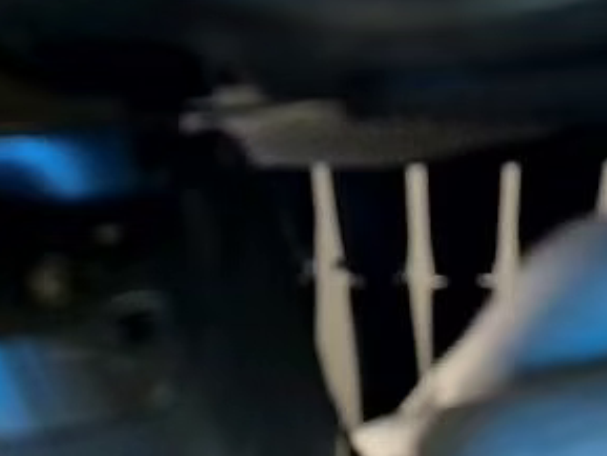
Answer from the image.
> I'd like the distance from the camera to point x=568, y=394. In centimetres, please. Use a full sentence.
From where the picture was taken, point x=568, y=394 is about 7.0 cm away.
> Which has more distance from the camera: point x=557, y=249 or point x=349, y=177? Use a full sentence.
As for point x=349, y=177 and point x=557, y=249, the farther away is point x=349, y=177.
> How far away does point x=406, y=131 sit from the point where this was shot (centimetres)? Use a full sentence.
Seen from the camera, point x=406, y=131 lies at a depth of 7.4 cm.
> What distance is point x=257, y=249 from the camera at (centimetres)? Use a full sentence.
Along the camera's viewing axis, point x=257, y=249 is 7.5 cm out.
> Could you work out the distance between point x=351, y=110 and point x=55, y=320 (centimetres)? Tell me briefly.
Straight-line distance, point x=351, y=110 to point x=55, y=320: 3.4 cm.
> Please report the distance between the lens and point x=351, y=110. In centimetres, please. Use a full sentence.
The distance between the lens and point x=351, y=110 is 6.8 cm.
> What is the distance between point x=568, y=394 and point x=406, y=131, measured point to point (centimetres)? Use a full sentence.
Going straight from point x=568, y=394 to point x=406, y=131 covers 3.7 cm.
